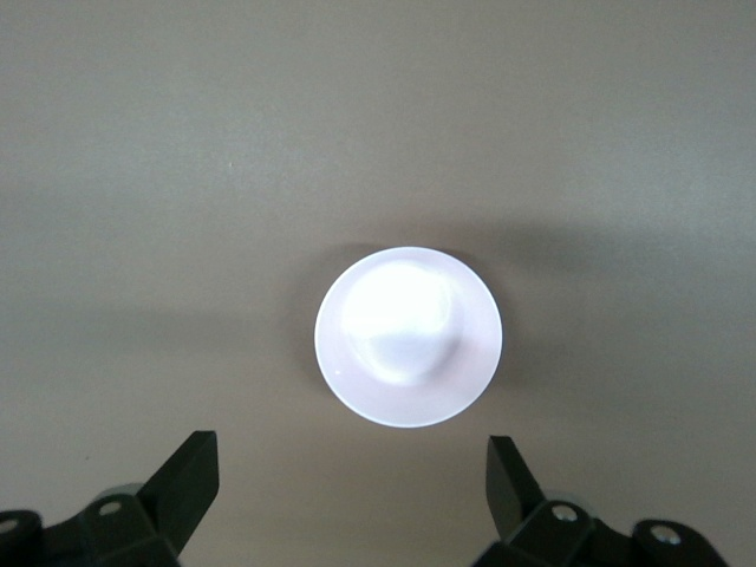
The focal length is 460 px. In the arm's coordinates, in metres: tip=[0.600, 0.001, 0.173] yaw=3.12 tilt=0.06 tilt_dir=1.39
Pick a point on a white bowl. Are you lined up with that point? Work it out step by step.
White bowl: at (410, 336)
Where the gripper would land: (369, 342)
Error right in the picture ≈ 0.029 m
Error up in the picture ≈ 0.004 m
Picture right, in the arm's axes = (cos(yaw), sin(yaw)) = (cos(3.12), sin(3.12)) = (-1.000, 0.022)
Picture up, in the arm's axes = (-sin(yaw), cos(yaw)) = (-0.022, -1.000)
Move = error right × picture right + error up × picture up = 0.029 × (-1.000, 0.022) + 0.004 × (-0.022, -1.000) = (-0.029, -0.003) m
Target = tip + move = (0.600, 0.001) + (-0.029, -0.003) = (0.571, -0.002) m
Distance to move = √((-0.029)² + (-0.003)²) = 0.029 m
Lined up (within 0.02 m)? 0.029 ≥ 0.02, so no
